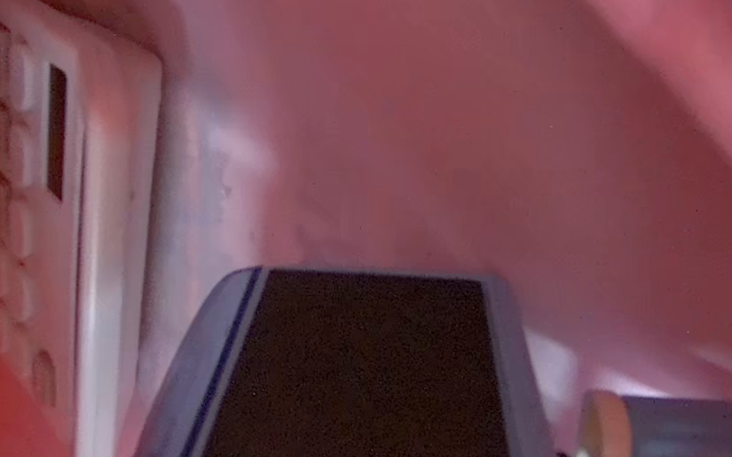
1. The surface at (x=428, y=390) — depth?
8.5 cm
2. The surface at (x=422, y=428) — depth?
8.1 cm
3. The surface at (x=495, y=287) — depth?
10.8 cm
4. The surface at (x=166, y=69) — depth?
13.1 cm
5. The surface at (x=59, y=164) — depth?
12.9 cm
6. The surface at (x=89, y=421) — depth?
15.8 cm
